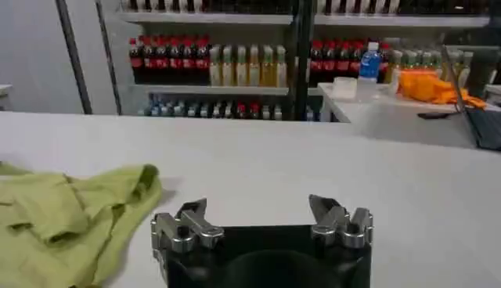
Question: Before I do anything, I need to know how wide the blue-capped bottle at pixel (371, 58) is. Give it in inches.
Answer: 2.6 inches

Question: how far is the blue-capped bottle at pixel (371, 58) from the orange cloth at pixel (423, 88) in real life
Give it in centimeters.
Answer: 25.5 centimeters

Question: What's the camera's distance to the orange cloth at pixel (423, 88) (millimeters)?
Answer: 952 millimeters

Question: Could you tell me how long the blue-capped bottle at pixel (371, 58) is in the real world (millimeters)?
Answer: 125 millimeters

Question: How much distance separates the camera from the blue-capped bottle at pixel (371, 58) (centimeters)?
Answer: 88.0 centimeters

